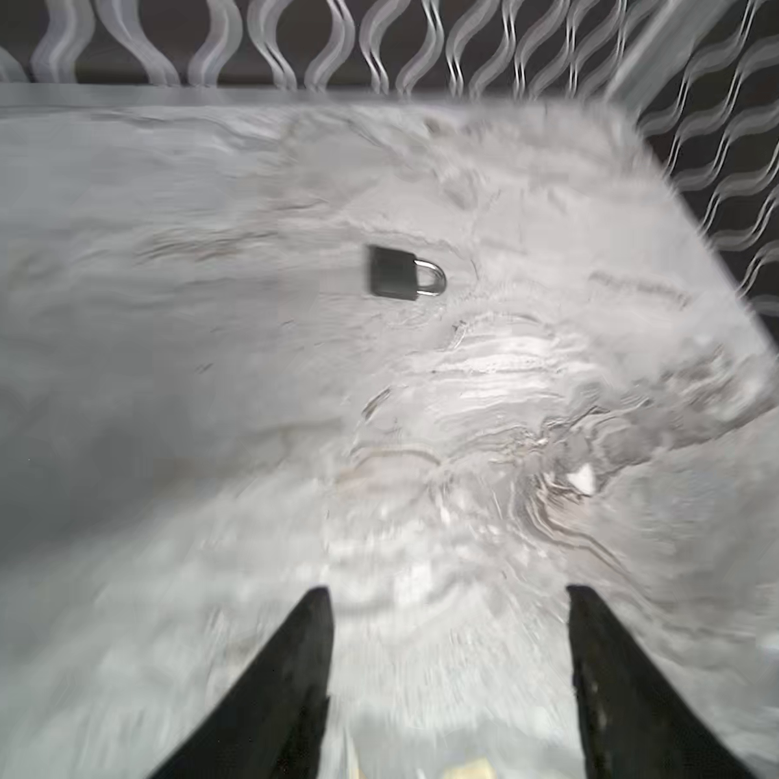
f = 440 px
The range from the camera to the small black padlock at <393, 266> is 29.5 centimeters.
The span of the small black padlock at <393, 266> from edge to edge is 3.3 centimeters.
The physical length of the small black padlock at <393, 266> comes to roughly 5.3 centimeters.
